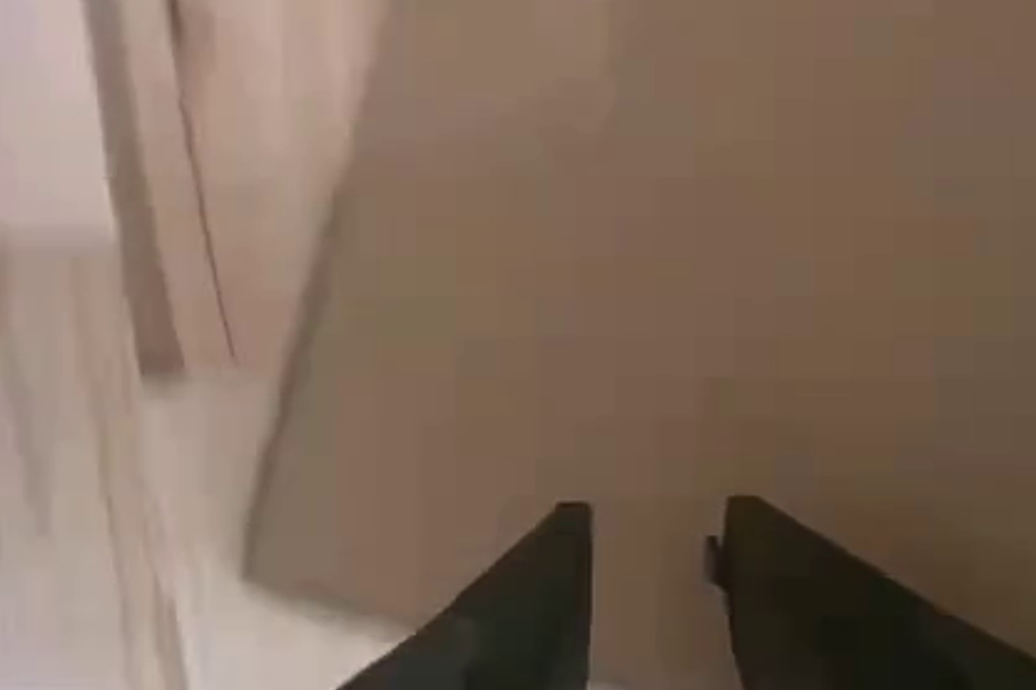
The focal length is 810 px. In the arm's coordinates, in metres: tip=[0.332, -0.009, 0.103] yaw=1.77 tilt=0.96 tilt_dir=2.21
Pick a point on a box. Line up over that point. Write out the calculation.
Box: at (825, 237)
Going straight down, the gripper lands at: (218, 474)
Gap right in the image: about 0.022 m
Gap up in the image: about 0.040 m
Image right, in the arm's axes = (cos(yaw), sin(yaw)) = (cos(1.77), sin(1.77)) = (-0.198, 0.980)
Image up, in the arm's axes = (-sin(yaw), cos(yaw)) = (-0.980, -0.198)
Move = gap right * image right + gap up * image up = 0.022 * (-0.198, 0.980) + 0.040 * (-0.980, -0.198) = (-0.044, 0.014) m
Target = tip + move = (0.332, -0.009) + (-0.044, 0.014) = (0.288, 0.005) m
Length of the move = sqrt((-0.044)^2 + 0.014^2) = 0.046 m
Lined up before the move (within 0.02 m)? 0.046 >= 0.02, so no
